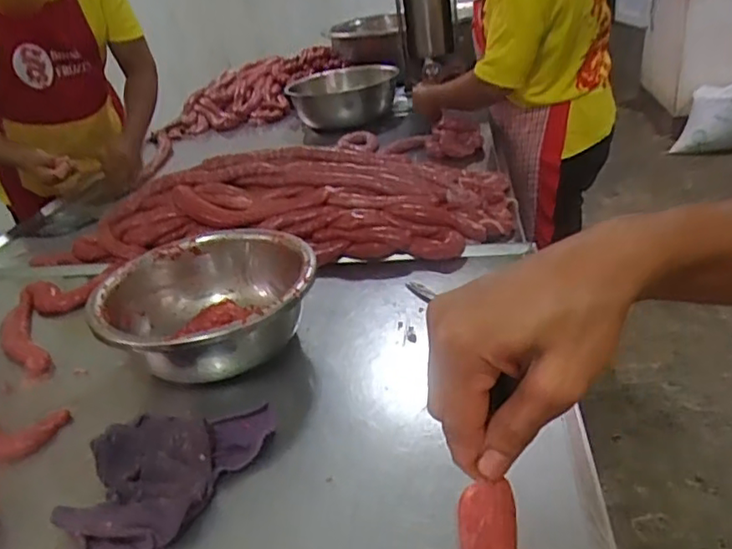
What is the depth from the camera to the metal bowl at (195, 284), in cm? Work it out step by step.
Edges: (87, 321), (316, 269)
Physical size across the view ≈ 31.6 cm
Size in pixels = sqrt((316 - 87)^2 + (321 - 269)^2) = 235 px
Focal length ≈ 610 px
Depth = focal length * physical size / size in pixels = 610 * 31.6 / 235 = 82.0 cm
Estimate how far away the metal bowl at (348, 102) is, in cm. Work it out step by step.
Edges: (284, 95), (397, 75)
Physical size across the view ≈ 34.0 cm
Size in pixels = sqrt((397 - 284)^2 + (95 - 75)^2) = 115 px
Depth = focal length * physical size / size in pixels = 610 * 34.0 / 115 = 180.3 cm
